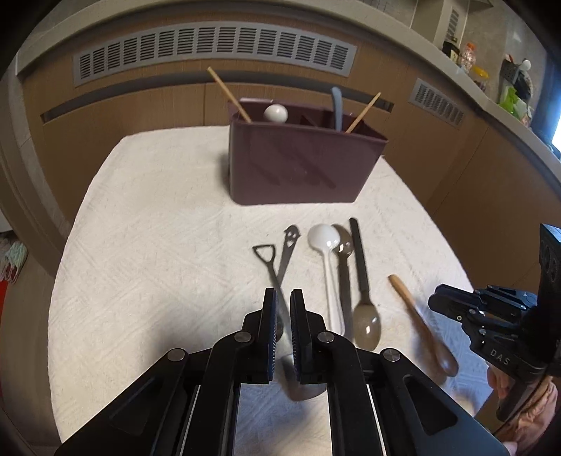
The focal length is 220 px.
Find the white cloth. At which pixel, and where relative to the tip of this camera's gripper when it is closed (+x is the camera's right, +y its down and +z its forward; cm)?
[147,246], offset (-13.7, -2.6, 6.1)

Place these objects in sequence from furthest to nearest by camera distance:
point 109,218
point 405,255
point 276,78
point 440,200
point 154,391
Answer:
1. point 440,200
2. point 276,78
3. point 405,255
4. point 109,218
5. point 154,391

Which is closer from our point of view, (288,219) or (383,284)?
(383,284)

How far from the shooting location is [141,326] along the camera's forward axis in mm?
142

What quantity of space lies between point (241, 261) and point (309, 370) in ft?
0.48

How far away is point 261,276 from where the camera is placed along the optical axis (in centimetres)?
19.7

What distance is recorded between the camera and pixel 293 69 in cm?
33.2

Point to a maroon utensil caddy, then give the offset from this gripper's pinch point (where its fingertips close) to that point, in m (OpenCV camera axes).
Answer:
(302, 165), offset (0.023, -0.113, 0.094)

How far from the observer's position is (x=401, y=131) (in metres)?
0.48

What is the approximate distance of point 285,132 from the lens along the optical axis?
0.19 meters

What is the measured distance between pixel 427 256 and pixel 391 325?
0.14 metres

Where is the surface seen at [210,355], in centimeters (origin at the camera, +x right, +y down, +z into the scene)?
(-2.6, 4.3, 6.8)

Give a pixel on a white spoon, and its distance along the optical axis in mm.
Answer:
[324,246], 225 mm

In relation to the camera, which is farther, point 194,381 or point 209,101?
point 209,101

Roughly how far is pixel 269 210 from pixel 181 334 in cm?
16.7

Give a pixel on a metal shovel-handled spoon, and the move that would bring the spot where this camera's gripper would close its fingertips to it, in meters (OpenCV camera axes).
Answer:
(270, 267), offset (-0.010, -0.006, 0.076)

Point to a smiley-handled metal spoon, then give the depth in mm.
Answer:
[289,246], 227 mm

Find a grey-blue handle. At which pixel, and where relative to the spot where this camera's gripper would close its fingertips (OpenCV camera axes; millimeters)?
(337, 105), offset (71, -201, 99)

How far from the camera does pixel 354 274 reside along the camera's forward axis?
21.8cm

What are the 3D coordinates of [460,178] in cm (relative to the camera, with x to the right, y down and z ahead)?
(68.5, -22.5, 59.2)

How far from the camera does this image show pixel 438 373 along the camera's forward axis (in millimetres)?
150

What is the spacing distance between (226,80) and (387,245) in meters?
0.41

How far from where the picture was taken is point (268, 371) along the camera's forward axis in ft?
0.23
